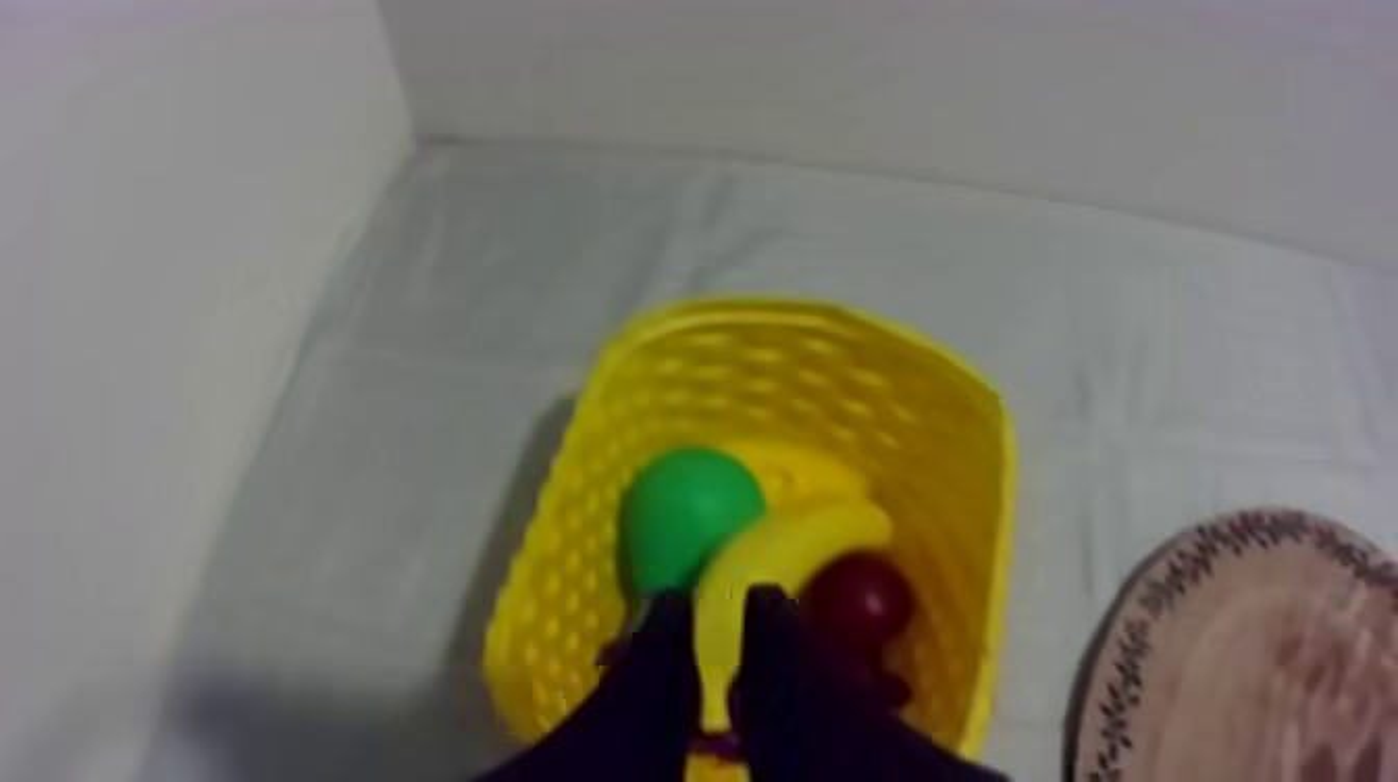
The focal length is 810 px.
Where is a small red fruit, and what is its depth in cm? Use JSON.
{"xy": [862, 597], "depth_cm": 36.3}
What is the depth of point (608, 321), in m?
0.522
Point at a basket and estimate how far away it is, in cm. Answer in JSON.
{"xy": [949, 479], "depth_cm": 38.2}
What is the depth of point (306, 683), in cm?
39.9
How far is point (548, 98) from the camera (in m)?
0.600
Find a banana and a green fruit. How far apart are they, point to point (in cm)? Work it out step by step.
Banana: pixel (787, 554), depth ≈ 35.8 cm
Green fruit: pixel (689, 518), depth ≈ 37.9 cm
Gap across the image ≈ 4.6 cm
Depth gap = 37.9 - 35.8 = 2.1 cm
Straight-line distance = √(gap across the image² + depth gap²) = √(4.6² + 2.1²) = 5.1 cm
